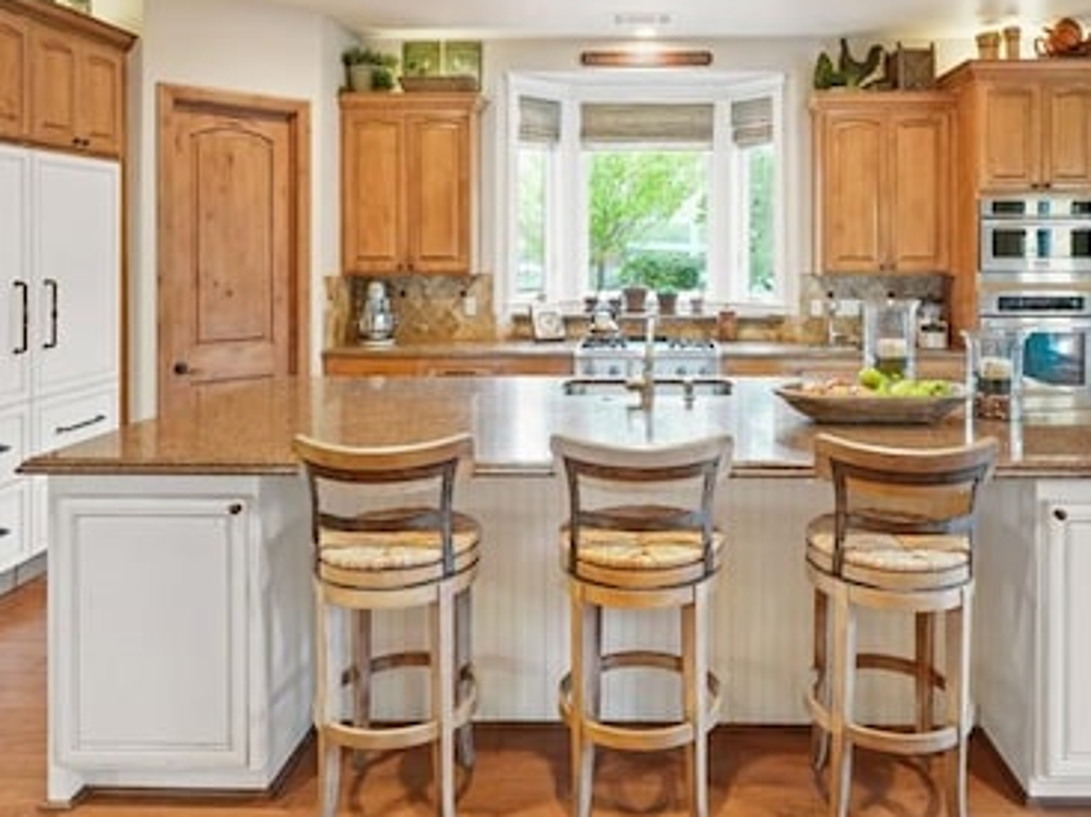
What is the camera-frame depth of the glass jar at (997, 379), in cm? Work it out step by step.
Edge pixels: (991, 325), (996, 420)
Real span across the view ≈ 28.4 cm
Apparent span = sqrt((996 - 991)^2 + (420 - 325)^2) = 95 px
Focal length ≈ 950 px
Distance from the camera = focal length * real span / apparent span = 950 * 28.4 / 95 = 284.0 cm
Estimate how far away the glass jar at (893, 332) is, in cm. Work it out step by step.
Edge pixels: (890, 297), (890, 375)
Real span across the view ≈ 24.3 cm
Apparent span = 375 - 297 = 78 px
Distance from the camera = focal length * real span / apparent span = 950 * 24.3 / 78 = 296.0 cm
